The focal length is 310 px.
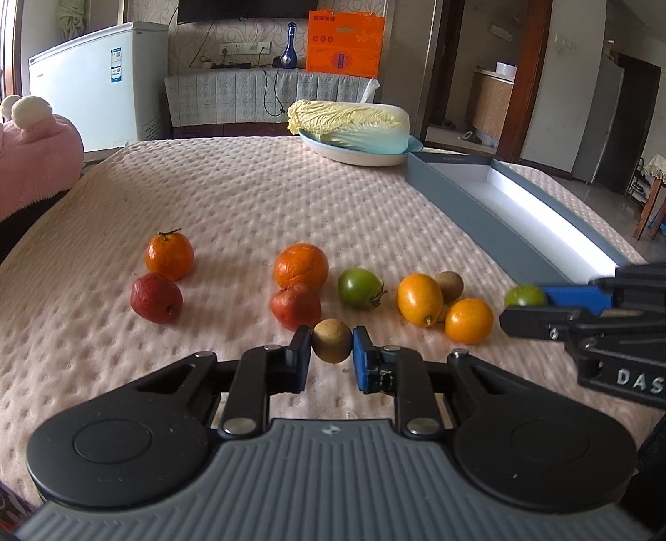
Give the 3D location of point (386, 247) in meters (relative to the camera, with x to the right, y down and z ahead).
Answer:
(0.050, -0.012, 0.286)

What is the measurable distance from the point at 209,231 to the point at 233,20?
81.97 inches

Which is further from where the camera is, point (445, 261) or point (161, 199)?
point (161, 199)

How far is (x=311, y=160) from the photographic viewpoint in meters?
0.449

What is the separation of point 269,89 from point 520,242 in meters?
1.674

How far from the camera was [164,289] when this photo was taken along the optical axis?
181 millimetres

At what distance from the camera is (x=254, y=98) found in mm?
1550

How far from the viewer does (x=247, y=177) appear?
382 millimetres

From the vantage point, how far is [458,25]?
2.495 m

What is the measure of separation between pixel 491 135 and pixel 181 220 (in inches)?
132.11

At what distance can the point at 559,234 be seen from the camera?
0.351 meters

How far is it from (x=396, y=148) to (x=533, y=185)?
0.222 metres

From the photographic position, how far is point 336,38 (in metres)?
1.376

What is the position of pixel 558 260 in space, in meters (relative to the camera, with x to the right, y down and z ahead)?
(0.272, -0.001, 0.301)

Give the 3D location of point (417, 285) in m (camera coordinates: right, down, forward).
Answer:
(0.058, 0.017, 0.206)

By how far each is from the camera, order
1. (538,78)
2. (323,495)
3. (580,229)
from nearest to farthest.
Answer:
(323,495)
(580,229)
(538,78)

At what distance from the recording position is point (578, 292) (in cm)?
14.2

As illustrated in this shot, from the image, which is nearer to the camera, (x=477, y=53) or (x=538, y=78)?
(x=538, y=78)

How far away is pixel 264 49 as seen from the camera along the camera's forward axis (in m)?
1.701

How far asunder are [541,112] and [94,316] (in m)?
3.091

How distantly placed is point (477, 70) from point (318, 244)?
12.218 feet

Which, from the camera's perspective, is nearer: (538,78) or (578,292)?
(578,292)

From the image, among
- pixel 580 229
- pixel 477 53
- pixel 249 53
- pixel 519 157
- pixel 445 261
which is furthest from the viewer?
pixel 477 53
